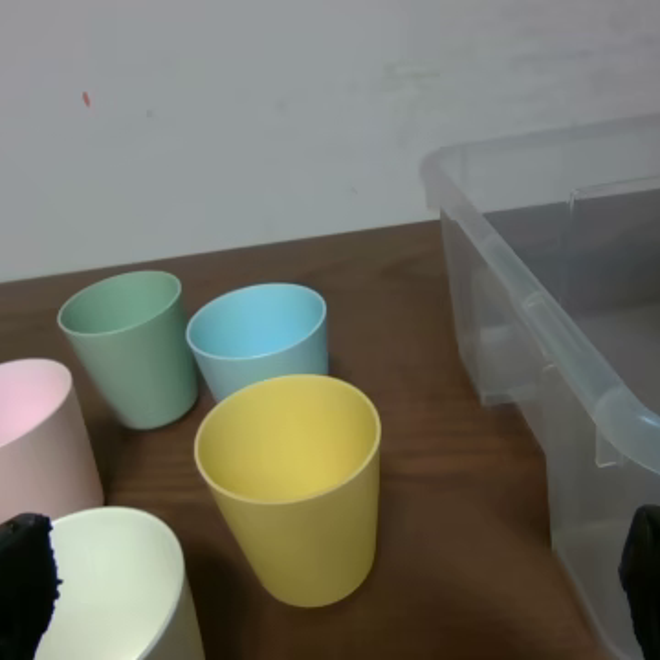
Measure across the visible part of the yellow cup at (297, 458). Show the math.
Real size ≈ 10.0 cm
Endpoints: (258, 383), (361, 581)
Size in the image = √((361 − 258)² + (581 − 383)²) = 223 px
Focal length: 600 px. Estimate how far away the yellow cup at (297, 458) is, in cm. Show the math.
Distance from the camera = focal length × real size / size in the image = 600 × 10.0 / 223 = 26.9 cm
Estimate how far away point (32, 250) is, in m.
0.604
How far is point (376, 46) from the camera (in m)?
0.507
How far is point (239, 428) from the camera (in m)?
0.272
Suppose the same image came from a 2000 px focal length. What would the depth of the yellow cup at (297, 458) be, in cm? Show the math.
Distance from the camera = focal length × real size / size in the image = 2000 × 10.0 / 223 = 89.7 cm
